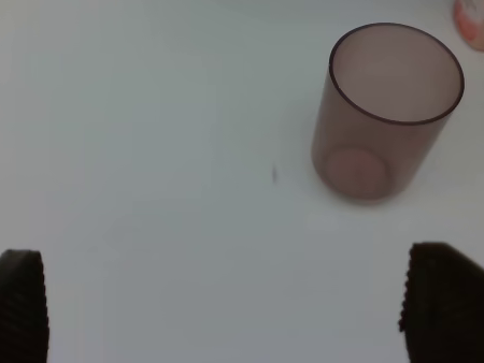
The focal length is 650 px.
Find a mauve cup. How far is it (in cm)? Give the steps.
Position in the image: (393, 91)
Opposite edges: (371, 200), (406, 26)
Size in pixels = √((406 − 371)² + (200 − 26)²) = 177 px
Real size ≈ 10.5 cm
Distance from the camera = focal length × real size / size in pixels = 650 × 10.5 / 177 = 38.6 cm
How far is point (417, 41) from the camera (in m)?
0.358
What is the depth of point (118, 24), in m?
0.490
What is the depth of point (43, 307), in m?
0.121
